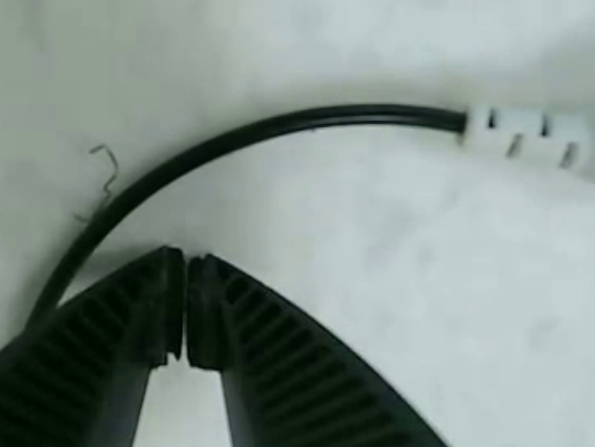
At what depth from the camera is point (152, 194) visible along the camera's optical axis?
14.0cm

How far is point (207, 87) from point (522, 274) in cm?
7.8

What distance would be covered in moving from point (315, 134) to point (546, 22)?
48 mm

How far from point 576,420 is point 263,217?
0.085 meters

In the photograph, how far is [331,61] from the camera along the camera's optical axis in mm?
139

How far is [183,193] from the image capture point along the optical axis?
0.143 meters

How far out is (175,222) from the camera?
14.5 centimetres

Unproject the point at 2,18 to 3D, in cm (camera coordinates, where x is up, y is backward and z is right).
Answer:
(3.6, -12.3, -5.1)

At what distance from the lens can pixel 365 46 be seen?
0.139m

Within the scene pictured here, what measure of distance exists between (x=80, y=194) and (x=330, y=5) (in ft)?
0.193

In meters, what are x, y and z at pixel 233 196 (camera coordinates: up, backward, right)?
(0.005, -0.145, -0.013)

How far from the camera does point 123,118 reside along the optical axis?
13.3 centimetres

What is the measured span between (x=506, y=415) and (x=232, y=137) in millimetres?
90

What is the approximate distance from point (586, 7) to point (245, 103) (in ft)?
0.220

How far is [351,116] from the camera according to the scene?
0.140 meters

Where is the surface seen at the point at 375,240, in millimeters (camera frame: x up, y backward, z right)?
(-3, -154, 16)

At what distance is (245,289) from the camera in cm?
11.8

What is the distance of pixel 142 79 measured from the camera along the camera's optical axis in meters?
0.131
